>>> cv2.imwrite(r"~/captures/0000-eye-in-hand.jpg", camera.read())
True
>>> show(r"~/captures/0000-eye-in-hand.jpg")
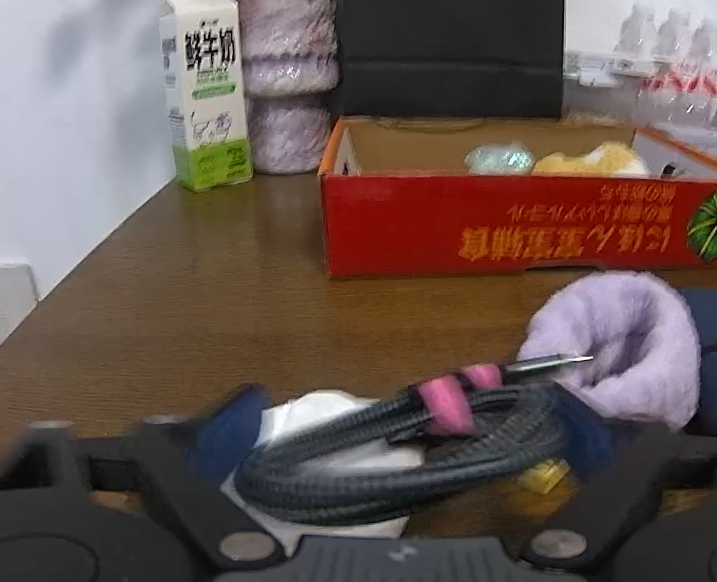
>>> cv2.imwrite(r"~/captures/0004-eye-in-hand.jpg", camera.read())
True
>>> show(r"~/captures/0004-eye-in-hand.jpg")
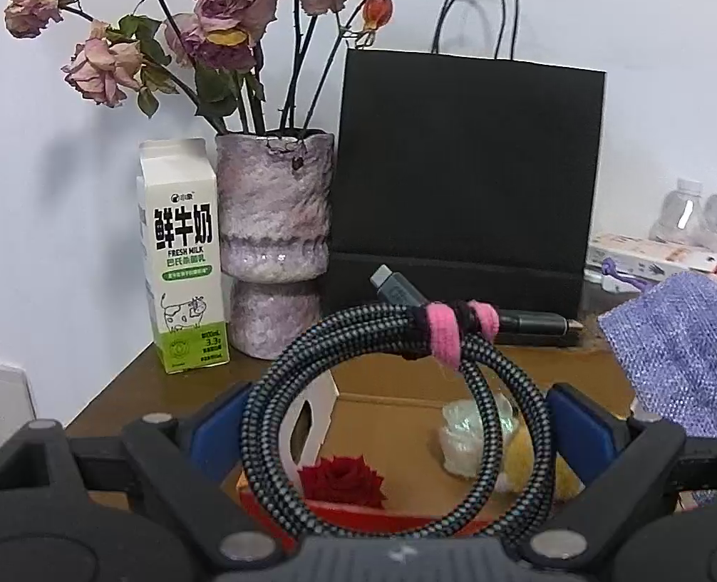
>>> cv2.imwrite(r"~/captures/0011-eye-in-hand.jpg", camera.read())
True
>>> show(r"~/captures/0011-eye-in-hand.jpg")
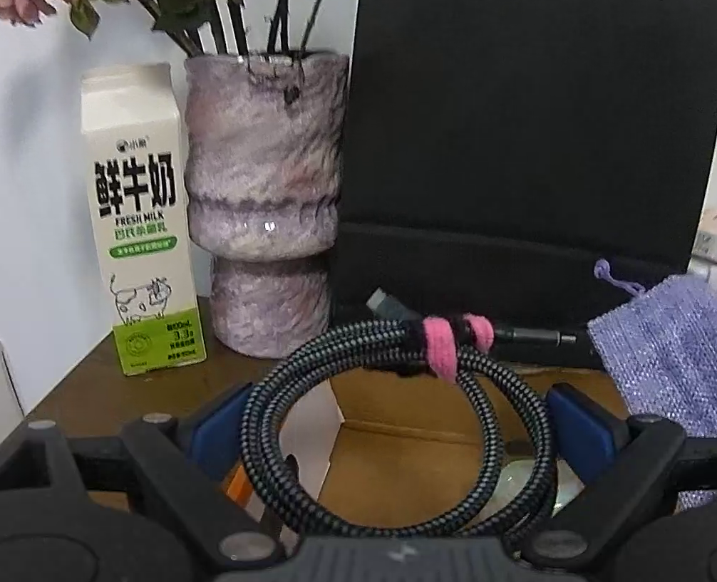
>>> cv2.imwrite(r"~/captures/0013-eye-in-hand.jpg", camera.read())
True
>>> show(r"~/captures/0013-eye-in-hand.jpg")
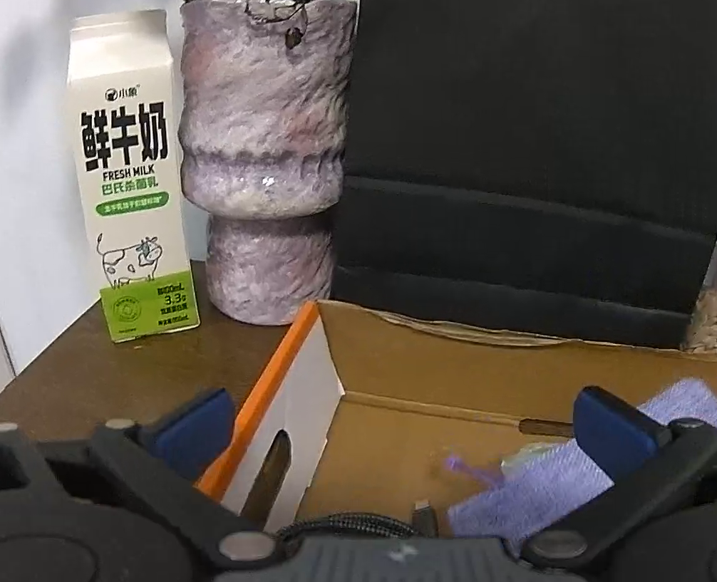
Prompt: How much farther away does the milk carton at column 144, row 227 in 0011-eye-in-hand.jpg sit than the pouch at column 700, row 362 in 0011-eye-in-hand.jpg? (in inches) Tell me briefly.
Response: Looks like 8.1in.

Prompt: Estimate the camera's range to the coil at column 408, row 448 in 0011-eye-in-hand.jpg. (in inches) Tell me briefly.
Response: Depth: 13.7in.

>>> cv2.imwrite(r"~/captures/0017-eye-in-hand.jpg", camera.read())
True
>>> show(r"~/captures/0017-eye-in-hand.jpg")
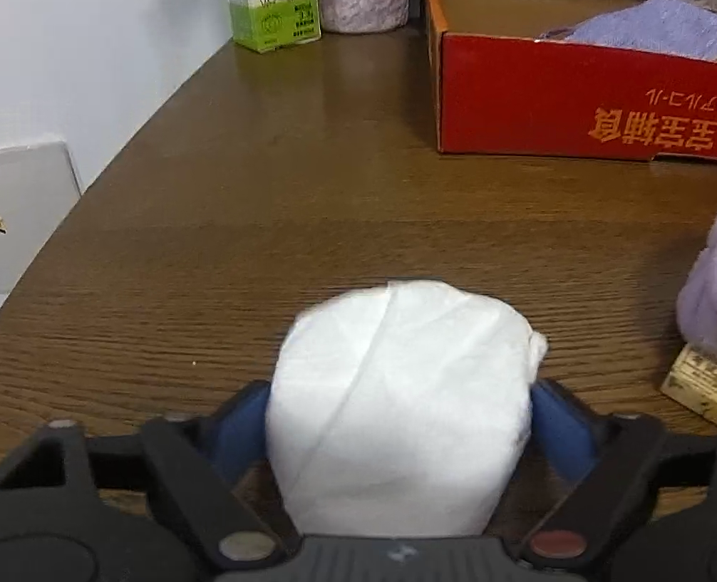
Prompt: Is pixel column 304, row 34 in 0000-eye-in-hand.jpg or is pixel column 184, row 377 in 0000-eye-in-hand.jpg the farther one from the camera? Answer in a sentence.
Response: Pixel column 304, row 34 in 0000-eye-in-hand.jpg lies farther out.

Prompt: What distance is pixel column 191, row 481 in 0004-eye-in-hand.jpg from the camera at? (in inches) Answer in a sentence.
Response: That's 3.1in.

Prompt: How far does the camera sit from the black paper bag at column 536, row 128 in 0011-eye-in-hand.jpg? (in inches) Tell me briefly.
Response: Approximately 12.6in.

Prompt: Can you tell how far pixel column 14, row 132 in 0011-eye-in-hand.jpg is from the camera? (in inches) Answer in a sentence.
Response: It's roughly 20.9in from the lens.

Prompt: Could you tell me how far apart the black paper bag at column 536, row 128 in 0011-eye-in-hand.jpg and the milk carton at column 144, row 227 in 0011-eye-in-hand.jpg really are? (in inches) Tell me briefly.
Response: Somewhere around 11.1in.

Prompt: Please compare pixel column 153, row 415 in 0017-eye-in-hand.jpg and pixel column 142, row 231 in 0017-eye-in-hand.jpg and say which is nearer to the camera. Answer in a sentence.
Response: Pixel column 153, row 415 in 0017-eye-in-hand.jpg is nearer.

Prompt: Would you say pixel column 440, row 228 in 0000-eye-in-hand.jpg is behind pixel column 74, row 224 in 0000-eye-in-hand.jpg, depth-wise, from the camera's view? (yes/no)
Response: No

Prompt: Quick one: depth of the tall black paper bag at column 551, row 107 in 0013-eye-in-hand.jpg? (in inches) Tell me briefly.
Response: Roughly 11.5in.

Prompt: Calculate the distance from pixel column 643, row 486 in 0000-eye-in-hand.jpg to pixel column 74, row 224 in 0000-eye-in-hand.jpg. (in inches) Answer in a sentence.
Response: I get 34.4in.

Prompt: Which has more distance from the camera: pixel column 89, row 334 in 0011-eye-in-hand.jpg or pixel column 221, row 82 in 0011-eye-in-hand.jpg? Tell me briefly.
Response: Farther: pixel column 89, row 334 in 0011-eye-in-hand.jpg

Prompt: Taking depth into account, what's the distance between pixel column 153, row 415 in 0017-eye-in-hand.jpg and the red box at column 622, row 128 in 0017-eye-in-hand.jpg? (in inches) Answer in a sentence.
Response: They're about 10.9in apart.

